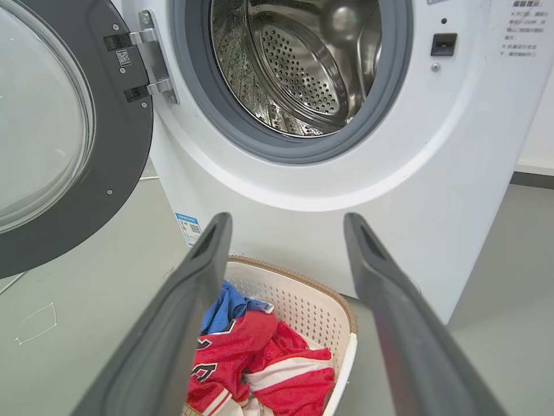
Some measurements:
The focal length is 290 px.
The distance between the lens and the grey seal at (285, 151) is 18 inches.
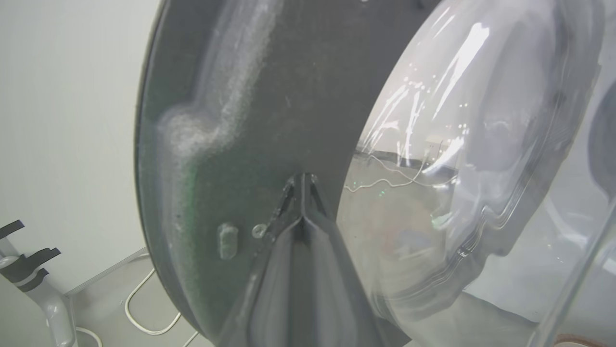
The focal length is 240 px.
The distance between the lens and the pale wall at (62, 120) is 17 inches.
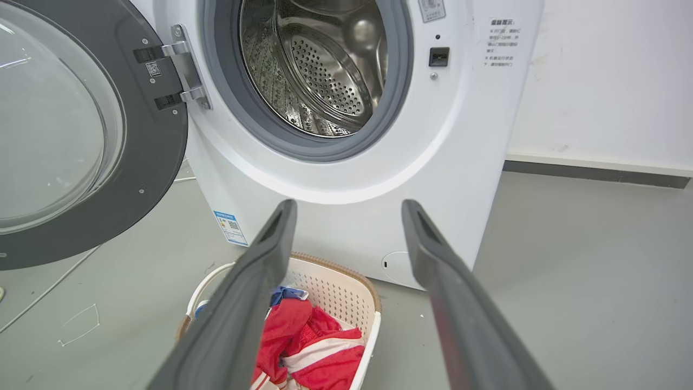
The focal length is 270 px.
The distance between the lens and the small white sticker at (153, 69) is 16 inches.
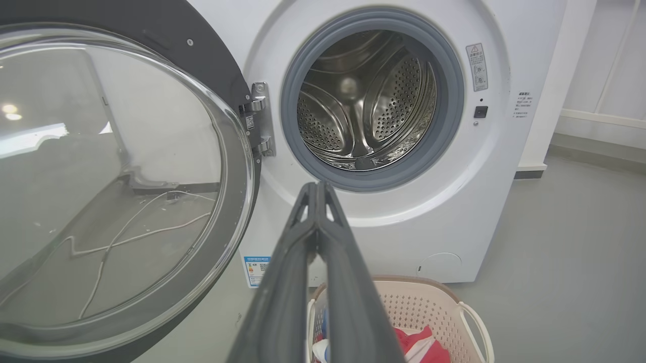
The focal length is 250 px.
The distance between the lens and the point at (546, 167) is 45 inches.
